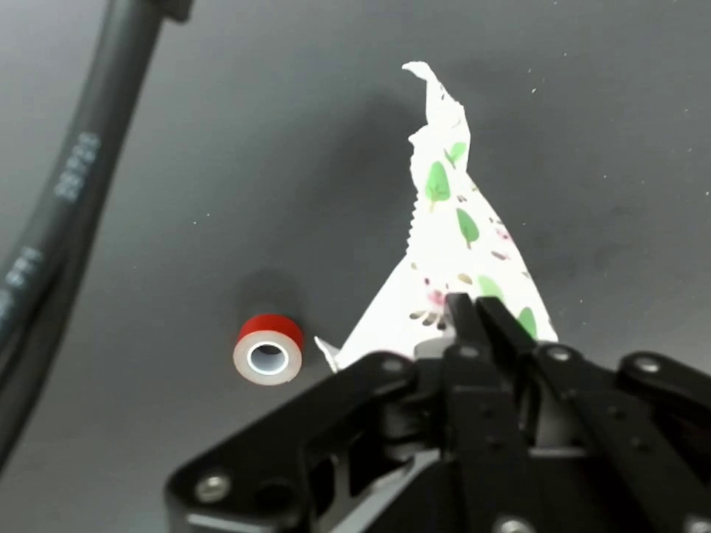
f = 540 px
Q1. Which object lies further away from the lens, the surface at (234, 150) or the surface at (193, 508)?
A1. surface at (234, 150)

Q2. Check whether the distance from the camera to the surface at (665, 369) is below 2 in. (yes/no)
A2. no

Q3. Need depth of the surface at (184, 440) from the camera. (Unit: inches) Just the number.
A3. 19.5

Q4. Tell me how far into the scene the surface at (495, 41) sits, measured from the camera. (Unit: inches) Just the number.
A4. 13.6

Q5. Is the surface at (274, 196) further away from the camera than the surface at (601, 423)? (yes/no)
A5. yes

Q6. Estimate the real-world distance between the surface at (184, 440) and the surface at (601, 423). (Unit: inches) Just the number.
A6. 18.3

